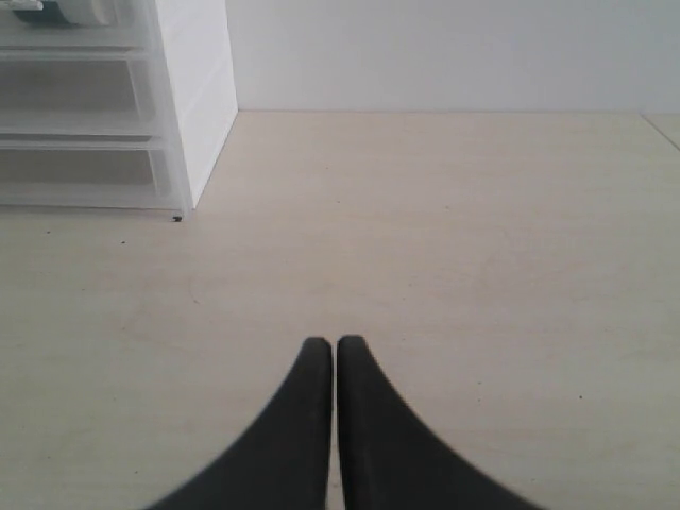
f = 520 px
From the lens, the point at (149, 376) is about 13.0 inches away.
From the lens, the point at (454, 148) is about 23.3 inches away.
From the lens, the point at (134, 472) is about 11.0 inches away.
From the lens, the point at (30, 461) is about 11.2 inches away.
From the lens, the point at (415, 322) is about 14.5 inches away.
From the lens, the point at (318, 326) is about 14.3 inches away.
